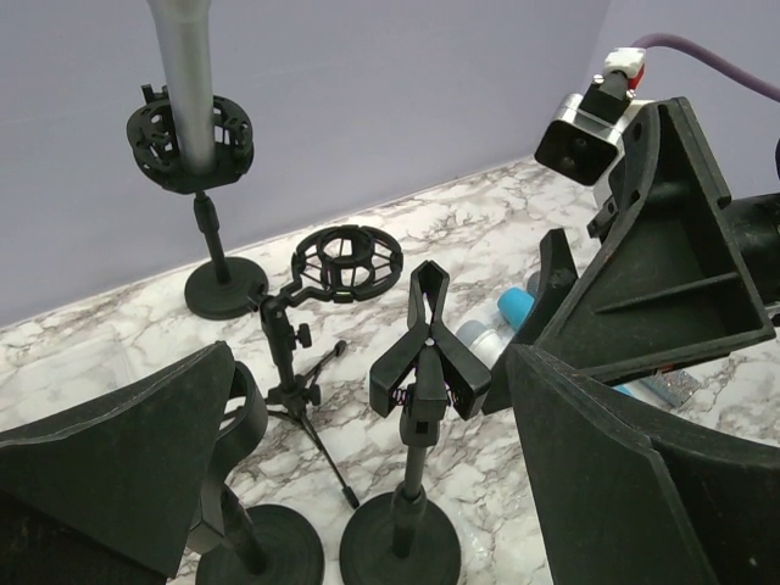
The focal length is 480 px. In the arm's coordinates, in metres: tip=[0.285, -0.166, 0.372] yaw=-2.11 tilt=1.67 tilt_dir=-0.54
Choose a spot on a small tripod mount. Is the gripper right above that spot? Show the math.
Small tripod mount: pixel (399, 539)
Going straight down, the gripper lands: below the picture
Error right in the picture ~ 0.024 m
Error up in the picture ~ 0.048 m
Picture right, in the arm's axes = (cos(yaw), sin(yaw)) = (cos(-2.11), sin(-2.11)) = (-0.513, -0.858)
Picture up, in the arm's axes = (-sin(yaw), cos(yaw)) = (0.858, -0.513)
Move = error right * picture right + error up * picture up = 0.024 * (-0.513, -0.858) + 0.048 * (0.858, -0.513) = (0.029, -0.045) m
Target = tip + move = (0.285, -0.166) + (0.029, -0.045) = (0.314, -0.211) m
Distance to move = sqrt(0.029**2 + (-0.045)**2) = 0.054 m
Lined up (within 0.02 m)? 0.054 >= 0.02, so no
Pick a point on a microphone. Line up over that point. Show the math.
Microphone: pixel (188, 82)
Going straight down, the gripper lands: below the picture
Error right in the picture ~ -0.147 m
Error up in the picture ~ 0.278 m
Picture right, in the arm's axes = (cos(yaw), sin(yaw)) = (cos(-2.11), sin(-2.11)) = (-0.513, -0.858)
Picture up, in the arm's axes = (-sin(yaw), cos(yaw)) = (0.858, -0.513)
Move = error right * picture right + error up * picture up = -0.147 * (-0.513, -0.858) + 0.278 * (0.858, -0.513) = (0.314, -0.016) m
Target = tip + move = (0.285, -0.166) + (0.314, -0.016) = (0.599, -0.182) m
Distance to move = sqrt(0.314**2 + (-0.016)**2) = 0.314 m
Lined up before moving (within 0.02 m)? 0.314 >= 0.02, so no
